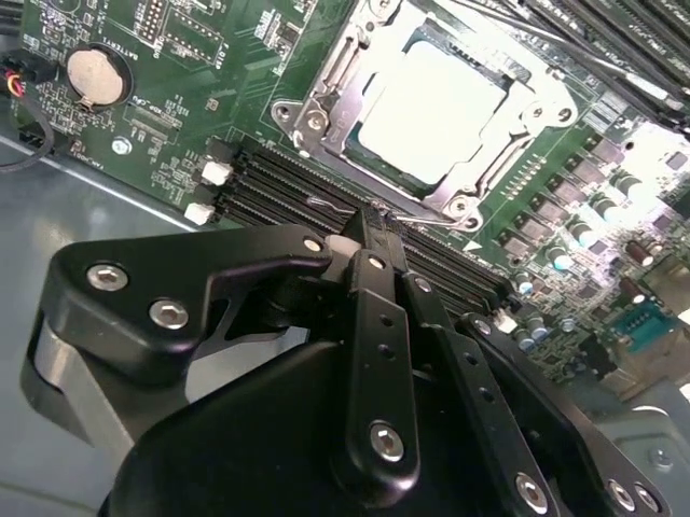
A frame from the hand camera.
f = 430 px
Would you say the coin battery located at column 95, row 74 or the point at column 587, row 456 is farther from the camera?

The coin battery located at column 95, row 74.

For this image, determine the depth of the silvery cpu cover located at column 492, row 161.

Around 17.0 centimetres.

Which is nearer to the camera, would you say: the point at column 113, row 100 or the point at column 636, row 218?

The point at column 113, row 100.

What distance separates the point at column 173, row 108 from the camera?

Around 16.7 centimetres.

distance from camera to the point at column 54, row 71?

Around 15.9 centimetres.

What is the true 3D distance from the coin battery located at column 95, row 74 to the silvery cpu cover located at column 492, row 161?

Around 15.4 centimetres.

